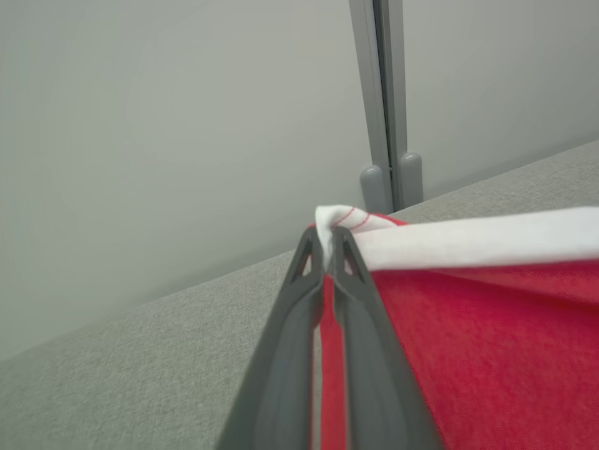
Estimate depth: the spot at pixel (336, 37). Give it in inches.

14.6 in

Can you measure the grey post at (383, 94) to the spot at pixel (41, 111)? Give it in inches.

17.2 in

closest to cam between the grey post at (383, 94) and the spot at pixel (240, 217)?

the grey post at (383, 94)

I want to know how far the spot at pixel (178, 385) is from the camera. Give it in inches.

7.6 in

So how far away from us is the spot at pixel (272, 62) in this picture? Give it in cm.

38.1 cm

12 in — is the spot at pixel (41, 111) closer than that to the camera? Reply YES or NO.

NO

